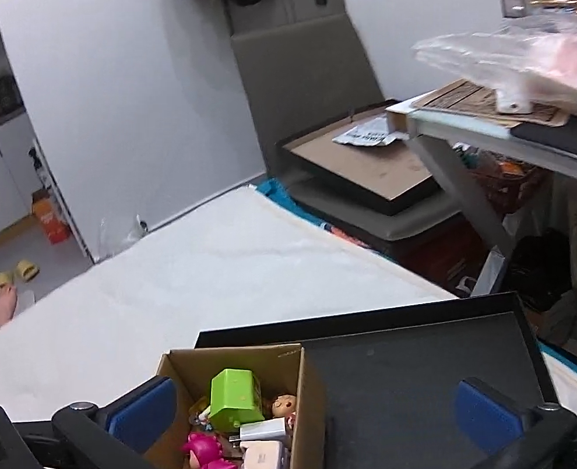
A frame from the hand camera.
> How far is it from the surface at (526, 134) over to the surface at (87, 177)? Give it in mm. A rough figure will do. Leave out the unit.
1641
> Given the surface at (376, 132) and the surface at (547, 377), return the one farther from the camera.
surface at (376, 132)
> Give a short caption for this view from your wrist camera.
Small toys in a box, indoors
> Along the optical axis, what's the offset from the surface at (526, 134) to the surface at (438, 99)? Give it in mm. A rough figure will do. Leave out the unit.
137
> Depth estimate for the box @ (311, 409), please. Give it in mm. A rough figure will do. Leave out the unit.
372
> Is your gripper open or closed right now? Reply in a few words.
It is open
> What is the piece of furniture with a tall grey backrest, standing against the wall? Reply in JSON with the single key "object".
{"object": "chair"}
